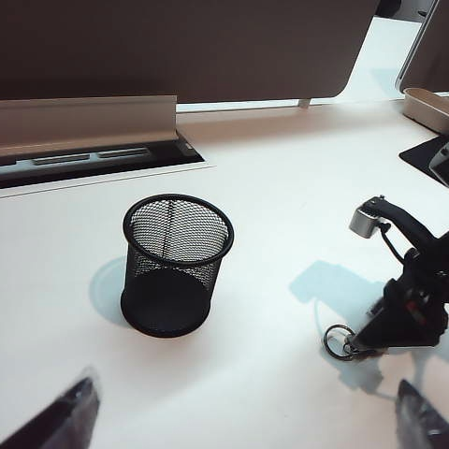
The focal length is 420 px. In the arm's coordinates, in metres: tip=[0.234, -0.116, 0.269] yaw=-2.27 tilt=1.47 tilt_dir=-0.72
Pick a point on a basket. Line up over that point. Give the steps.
Basket: pixel (175, 264)
Spot straight below the gripper: below the picture
Error right in the picture ≈ -0.051 m
Error up in the picture ≈ 0.194 m
Picture right, in the arm's axes = (cos(yaw), sin(yaw)) = (cos(-2.27), sin(-2.27)) = (-0.644, -0.765)
Picture up, in the arm's axes = (-sin(yaw), cos(yaw)) = (0.765, -0.644)
Move = error right × picture right + error up × picture up = -0.051 × (-0.644, -0.765) + 0.194 × (0.765, -0.644) = (0.181, -0.086) m
Goal = tip + move = (0.234, -0.116) + (0.181, -0.086) = (0.415, -0.202) m
Distance to move = √(0.181² + (-0.086)²) = 0.200 m
Lined up before moving (within 0.02 m)? 0.200 ≥ 0.02, so no
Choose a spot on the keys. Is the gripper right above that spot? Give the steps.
Keys: pixel (340, 341)
Spot straight below the gripper: below the picture
Error right in the picture ≈ 0.115 m
Error up in the picture ≈ 0.234 m
Picture right, in the arm's axes = (cos(yaw), sin(yaw)) = (cos(-2.27), sin(-2.27)) = (-0.644, -0.765)
Picture up, in the arm's axes = (-sin(yaw), cos(yaw)) = (0.765, -0.644)
Move = error right × picture right + error up × picture up = 0.115 × (-0.644, -0.765) + 0.234 × (0.765, -0.644) = (0.105, -0.239) m
Goal = tip + move = (0.234, -0.116) + (0.105, -0.239) = (0.339, -0.355) m
Distance to move = √(0.105² + (-0.239)²) = 0.261 m
Lined up (within 0.02 m)? 0.261 ≥ 0.02, so no
